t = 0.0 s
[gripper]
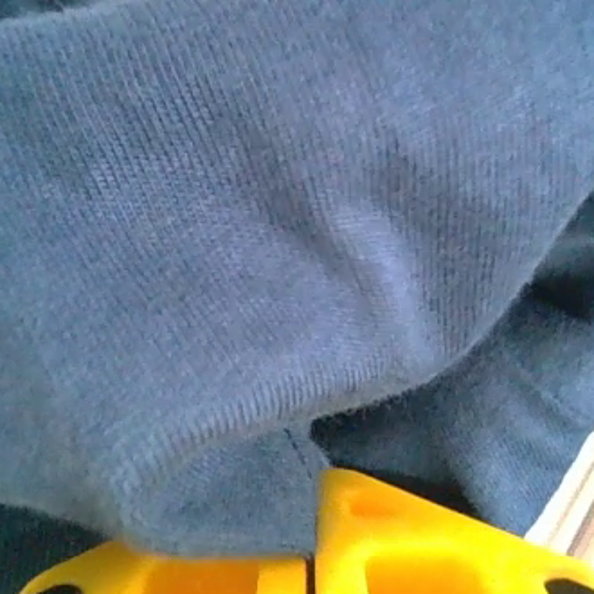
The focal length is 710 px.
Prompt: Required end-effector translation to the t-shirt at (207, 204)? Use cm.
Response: About 0.9cm left, 4.9cm up and 1.4cm back.

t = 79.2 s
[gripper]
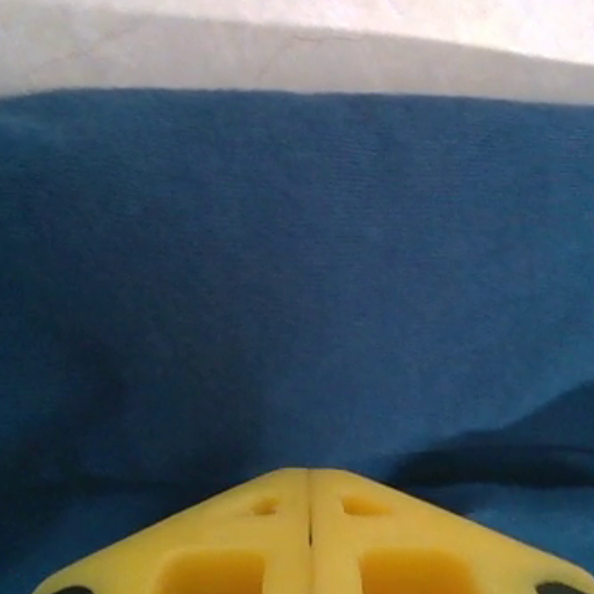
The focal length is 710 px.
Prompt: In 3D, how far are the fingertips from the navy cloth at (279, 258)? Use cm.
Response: 3.8cm from the fingertips.

